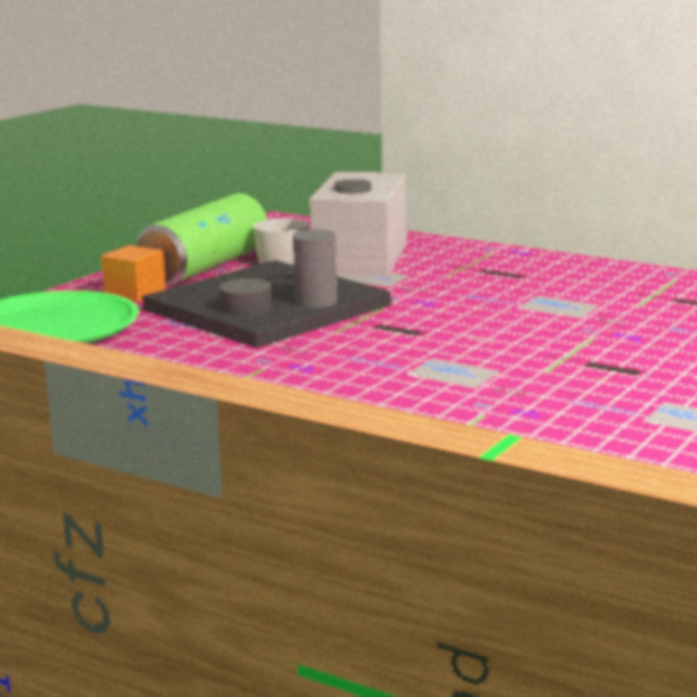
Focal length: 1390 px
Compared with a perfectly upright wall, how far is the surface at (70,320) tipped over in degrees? 90 deg.
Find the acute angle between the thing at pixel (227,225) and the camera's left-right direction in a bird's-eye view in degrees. 61 deg.
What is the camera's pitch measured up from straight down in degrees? 71 deg.
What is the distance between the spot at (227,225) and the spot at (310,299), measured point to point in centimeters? 17.6 cm.
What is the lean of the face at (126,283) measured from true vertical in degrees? 0 deg.
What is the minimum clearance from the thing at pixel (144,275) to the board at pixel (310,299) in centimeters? 2.0 cm.
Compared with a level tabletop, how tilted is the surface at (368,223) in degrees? 90 deg.
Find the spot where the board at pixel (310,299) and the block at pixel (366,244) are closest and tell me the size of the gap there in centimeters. 1.9 cm.
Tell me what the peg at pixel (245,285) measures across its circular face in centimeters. 3.9 cm.
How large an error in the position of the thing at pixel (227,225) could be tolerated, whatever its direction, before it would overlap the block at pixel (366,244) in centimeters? 5.4 cm.
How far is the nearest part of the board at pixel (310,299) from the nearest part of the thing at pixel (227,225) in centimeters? 2.1 cm.
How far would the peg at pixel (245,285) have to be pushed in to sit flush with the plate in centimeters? 1.8 cm.
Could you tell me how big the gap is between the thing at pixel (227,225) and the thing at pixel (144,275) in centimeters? 0.8 cm.
